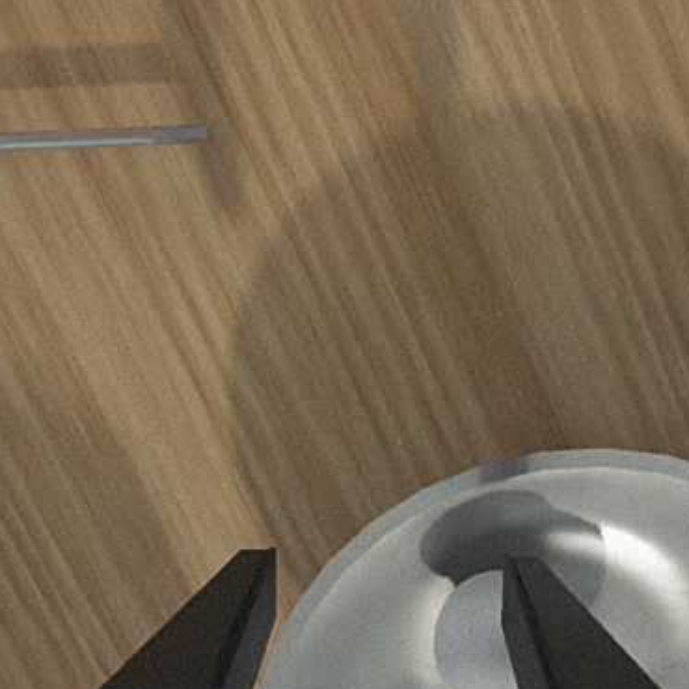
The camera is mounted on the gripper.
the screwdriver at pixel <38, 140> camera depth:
5in
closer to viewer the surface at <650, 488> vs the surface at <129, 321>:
the surface at <650, 488>
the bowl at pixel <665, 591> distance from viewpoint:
5in
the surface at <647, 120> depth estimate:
5in
